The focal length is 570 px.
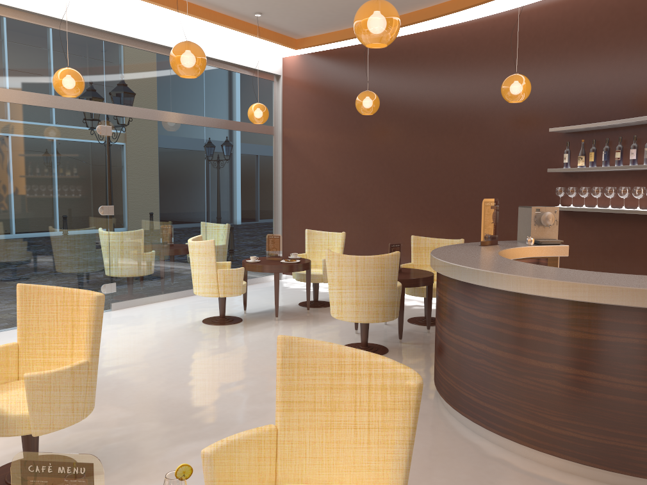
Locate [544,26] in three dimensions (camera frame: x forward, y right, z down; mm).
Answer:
(6600, 2574, -2511)

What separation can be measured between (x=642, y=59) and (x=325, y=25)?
443 centimetres

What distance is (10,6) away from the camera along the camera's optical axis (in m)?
6.06

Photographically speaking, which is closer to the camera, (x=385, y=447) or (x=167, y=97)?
(x=385, y=447)

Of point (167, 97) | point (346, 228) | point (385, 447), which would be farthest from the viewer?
point (346, 228)

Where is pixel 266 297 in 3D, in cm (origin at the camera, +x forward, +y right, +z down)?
(833, -84, 81)

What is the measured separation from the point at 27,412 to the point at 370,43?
285 cm

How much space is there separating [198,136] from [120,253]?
2.10 m

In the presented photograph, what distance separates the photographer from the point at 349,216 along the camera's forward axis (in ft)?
29.6

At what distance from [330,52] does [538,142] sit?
3.82 meters

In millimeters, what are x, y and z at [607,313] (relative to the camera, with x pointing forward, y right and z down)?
(2994, 1499, 375)

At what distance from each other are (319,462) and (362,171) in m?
6.94

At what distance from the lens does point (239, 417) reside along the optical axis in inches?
156

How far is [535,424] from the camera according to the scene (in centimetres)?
328

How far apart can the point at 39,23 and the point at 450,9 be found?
16.1ft

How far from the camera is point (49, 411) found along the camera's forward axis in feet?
9.35

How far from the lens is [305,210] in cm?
955

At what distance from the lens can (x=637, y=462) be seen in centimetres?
298

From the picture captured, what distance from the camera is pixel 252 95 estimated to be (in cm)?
920

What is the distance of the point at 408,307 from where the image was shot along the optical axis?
7.67 meters

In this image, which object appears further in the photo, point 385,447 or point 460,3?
point 460,3

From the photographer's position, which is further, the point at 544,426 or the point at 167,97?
the point at 167,97

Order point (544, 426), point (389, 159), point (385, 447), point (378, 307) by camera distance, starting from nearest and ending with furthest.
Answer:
point (385, 447), point (544, 426), point (378, 307), point (389, 159)
